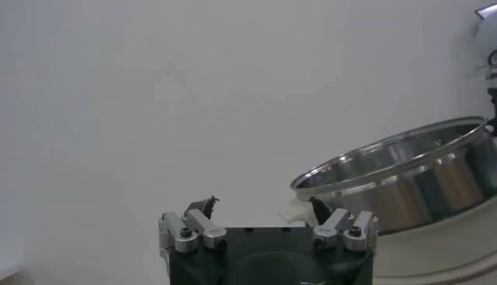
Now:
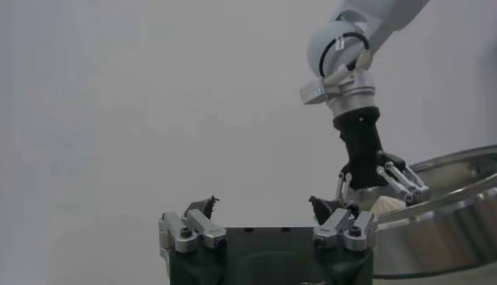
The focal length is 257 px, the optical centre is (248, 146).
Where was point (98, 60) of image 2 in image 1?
[68, 24]
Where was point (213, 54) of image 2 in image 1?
[193, 22]
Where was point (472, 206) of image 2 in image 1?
[431, 170]
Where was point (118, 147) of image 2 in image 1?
[93, 118]
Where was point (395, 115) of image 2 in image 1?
[373, 92]
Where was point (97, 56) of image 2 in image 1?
[67, 18]
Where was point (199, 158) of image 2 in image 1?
[179, 130]
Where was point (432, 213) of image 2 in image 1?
[395, 177]
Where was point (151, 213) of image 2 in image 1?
[130, 184]
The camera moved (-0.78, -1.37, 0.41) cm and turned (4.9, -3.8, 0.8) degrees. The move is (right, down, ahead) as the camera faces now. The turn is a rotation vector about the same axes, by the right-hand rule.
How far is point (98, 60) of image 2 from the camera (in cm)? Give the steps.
Match in image 1: (68, 24)
Lens distortion: small
Corrected for the turn = (68, 24) rotated by (-4.9, 3.8, -0.8) degrees = (96, 57)
Shift in y = 57 - 60 = -3 px, too small to triangulate
Estimated depth ≈ 69.9 cm
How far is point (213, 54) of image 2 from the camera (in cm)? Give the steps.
Match in image 1: (193, 22)
Lens distortion: small
Corrected for the turn = (193, 22) rotated by (-4.9, 3.8, -0.8) degrees = (211, 50)
Shift in y = 50 - 54 = -4 px, too small to triangulate
Estimated depth ≈ 73.9 cm
